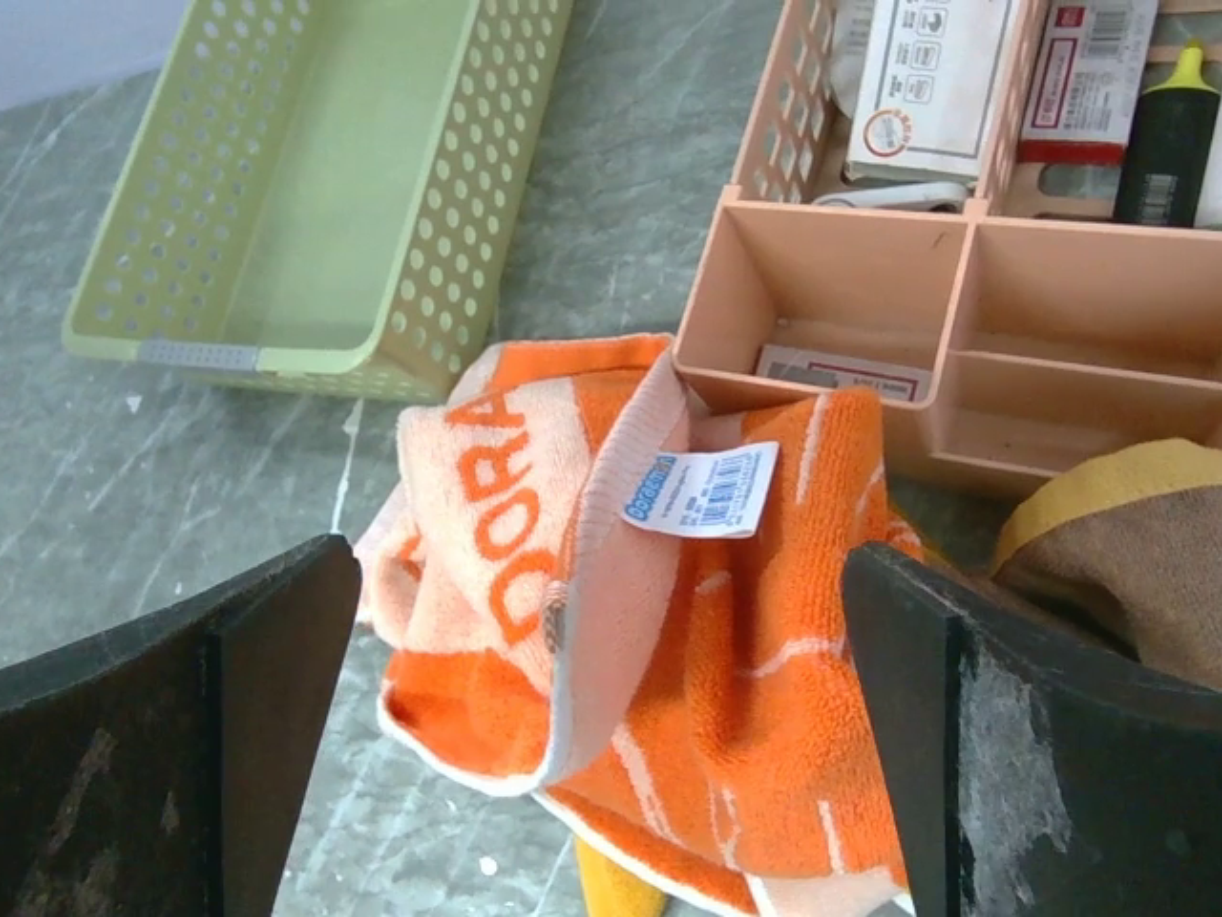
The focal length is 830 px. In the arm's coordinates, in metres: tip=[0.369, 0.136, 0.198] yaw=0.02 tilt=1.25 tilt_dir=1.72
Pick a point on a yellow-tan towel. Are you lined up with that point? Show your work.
Yellow-tan towel: at (1219, 574)
Where the gripper would land if lowered straight down: (726, 625)
Gap right in the image ≈ 0.123 m
Gap up in the image ≈ 0.012 m
Image right, in the arm's axes = (cos(yaw), sin(yaw)) = (cos(0.02), sin(0.02)) = (1.000, 0.020)
Image up, in the arm's axes = (-sin(yaw), cos(yaw)) = (-0.020, 1.000)
Move = gap right * image right + gap up * image up = 0.123 * (1.000, 0.020) + 0.012 * (-0.020, 1.000) = (0.123, 0.014) m
Target = tip + move = (0.369, 0.136) + (0.123, 0.014) = (0.492, 0.150) m
Length of the move = sqrt(0.123^2 + 0.014^2) = 0.124 m
Lined up (within 0.02 m)? 0.124 >= 0.02, so no
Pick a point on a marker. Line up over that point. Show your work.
Marker: at (1171, 134)
Where the gripper would land if lowered straight down: (726, 625)
Gap right in the image ≈ 0.154 m
Gap up in the image ≈ 0.183 m
Image right, in the arm's axes = (cos(yaw), sin(yaw)) = (cos(0.02), sin(0.02)) = (1.000, 0.020)
Image up, in the arm's axes = (-sin(yaw), cos(yaw)) = (-0.020, 1.000)
Move = gap right * image right + gap up * image up = 0.154 * (1.000, 0.020) + 0.183 * (-0.020, 1.000) = (0.150, 0.186) m
Target = tip + move = (0.369, 0.136) + (0.150, 0.186) = (0.519, 0.322) m
Length of the move = sqrt(0.150^2 + 0.186^2) = 0.239 m
Lined up already (within 0.02 m)? 0.239 >= 0.02, so no
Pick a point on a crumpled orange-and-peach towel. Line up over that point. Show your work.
Crumpled orange-and-peach towel: at (646, 631)
Where the gripper would land if lowered straight down: (726, 625)
Gap right in the image ≈ -0.019 m
Gap up in the image ≈ -0.002 m
Image right, in the arm's axes = (cos(yaw), sin(yaw)) = (cos(0.02), sin(0.02)) = (1.000, 0.020)
Image up, in the arm's axes = (-sin(yaw), cos(yaw)) = (-0.020, 1.000)
Move = gap right * image right + gap up * image up = -0.019 * (1.000, 0.020) + (-0.002) * (-0.020, 1.000) = (-0.019, -0.002) m
Target = tip + move = (0.369, 0.136) + (-0.019, -0.002) = (0.350, 0.134) m
Length of the move = sqrt((-0.019)^2 + (-0.002)^2) = 0.019 m
Lined up already (within 0.02 m)? 0.019 < 0.02, so yes
